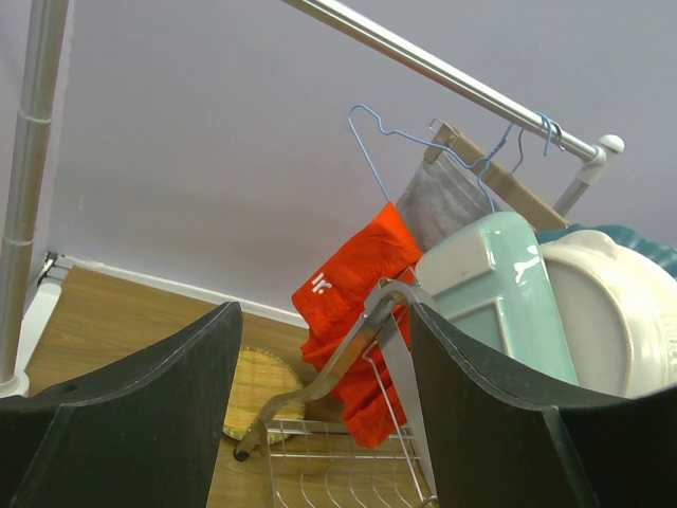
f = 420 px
Check: the surface at (526, 173) nearer than 960 millimeters to camera?
A. Yes B. No
A.
If I'm looking through this camera, how far away is the surface at (464, 457)?
A. 126 millimeters B. 187 millimeters C. 85 millimeters D. 277 millimeters
C.
Which is closer: the surface at (445, 287), the surface at (651, 215)?
A. the surface at (445, 287) B. the surface at (651, 215)
A.
How much more distant from the viewpoint is the surface at (552, 175) than the surface at (347, 473)?
A. 258 millimeters B. 127 millimeters
B.
What's the depth to the surface at (464, 56)?
A. 1661 millimeters B. 1022 millimeters C. 2700 millimeters D. 629 millimeters
D.
How far is the surface at (464, 457) away from the surface at (445, 287)?
A. 71 millimeters B. 556 millimeters C. 142 millimeters D. 281 millimeters
D.
